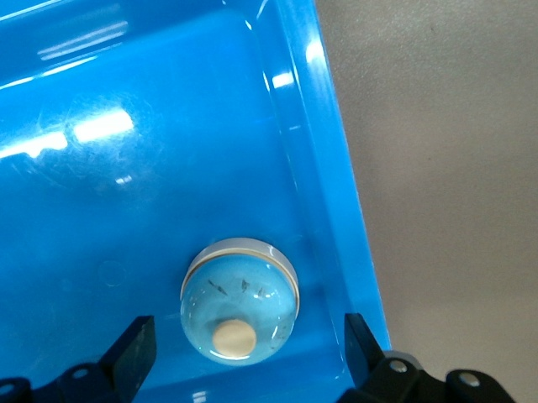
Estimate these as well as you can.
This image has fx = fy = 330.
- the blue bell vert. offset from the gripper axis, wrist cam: 17 mm up.
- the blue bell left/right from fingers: 4 mm left.
